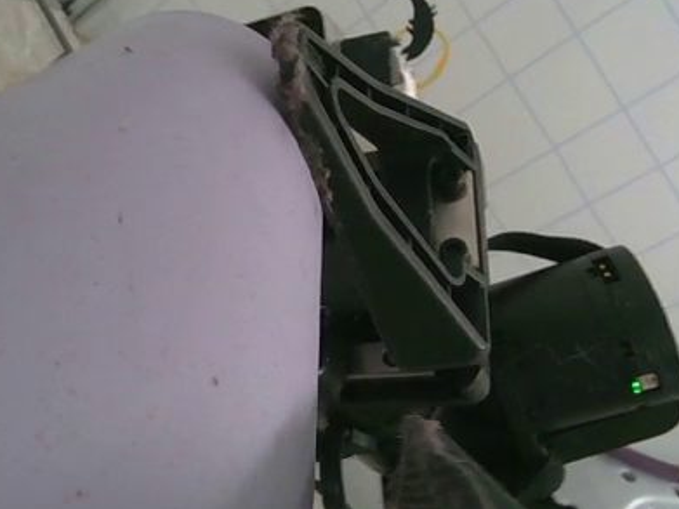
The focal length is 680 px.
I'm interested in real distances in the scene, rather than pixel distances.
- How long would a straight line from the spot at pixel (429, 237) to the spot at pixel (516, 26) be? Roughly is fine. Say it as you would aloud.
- Sixty centimetres.
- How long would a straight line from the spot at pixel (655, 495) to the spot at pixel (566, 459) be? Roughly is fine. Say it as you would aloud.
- Six centimetres.
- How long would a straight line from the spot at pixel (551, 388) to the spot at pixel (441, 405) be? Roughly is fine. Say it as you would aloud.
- Seven centimetres.
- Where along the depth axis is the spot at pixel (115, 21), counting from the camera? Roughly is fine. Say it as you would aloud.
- Eighty centimetres.
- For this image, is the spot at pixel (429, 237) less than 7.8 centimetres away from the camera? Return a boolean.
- False
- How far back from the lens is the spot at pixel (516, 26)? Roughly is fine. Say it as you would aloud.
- Seventy centimetres.
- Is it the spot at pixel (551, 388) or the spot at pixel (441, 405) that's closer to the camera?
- The spot at pixel (441, 405).
